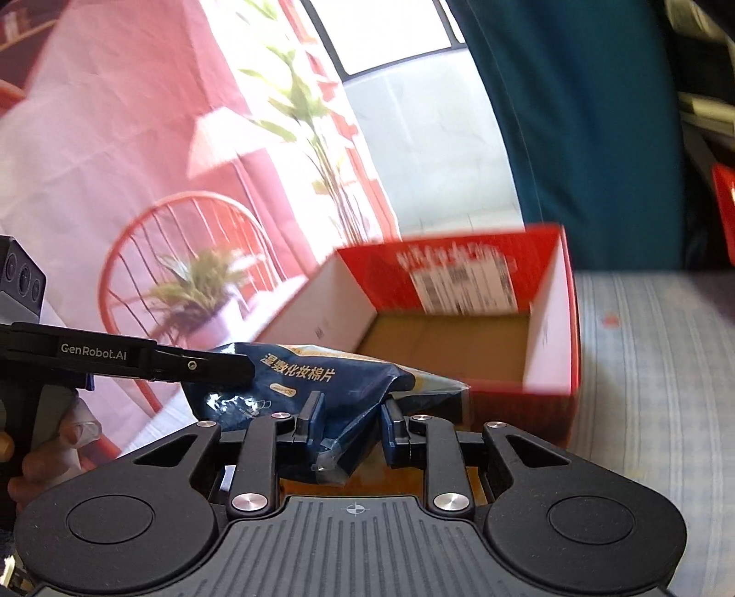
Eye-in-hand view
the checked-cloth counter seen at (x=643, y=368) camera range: 270 mm
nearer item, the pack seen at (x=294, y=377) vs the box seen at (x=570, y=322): the pack
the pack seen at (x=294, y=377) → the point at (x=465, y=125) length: 1978 mm
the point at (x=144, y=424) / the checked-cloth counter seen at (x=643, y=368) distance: 769 mm
